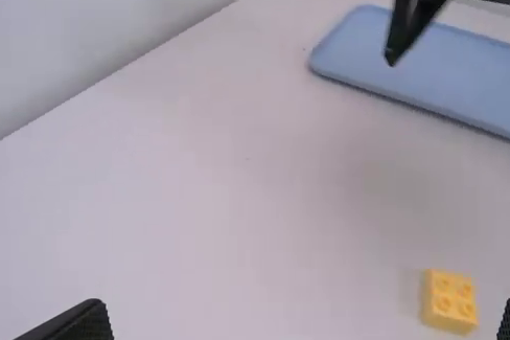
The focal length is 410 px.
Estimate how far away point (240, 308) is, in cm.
28.6
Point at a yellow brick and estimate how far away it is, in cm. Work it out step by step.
Pixel: (447, 296)
Opposite edges: (449, 273), (449, 331)
Apparent span = 331 - 273 = 58 px
Actual span ≈ 4.0 cm
Distance = focal length × actual span / apparent span = 410 × 4.0 / 58 = 28.3 cm
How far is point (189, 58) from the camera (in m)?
0.520
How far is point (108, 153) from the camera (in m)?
0.378
